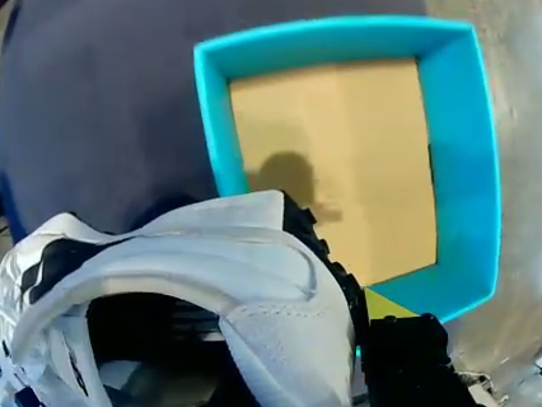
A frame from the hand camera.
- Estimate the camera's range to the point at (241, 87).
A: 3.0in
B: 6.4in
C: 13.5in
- C
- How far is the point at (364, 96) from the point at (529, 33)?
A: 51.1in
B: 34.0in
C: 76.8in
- C
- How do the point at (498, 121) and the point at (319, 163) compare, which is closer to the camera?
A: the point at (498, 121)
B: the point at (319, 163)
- B
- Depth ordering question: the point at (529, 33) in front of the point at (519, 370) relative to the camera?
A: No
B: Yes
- B
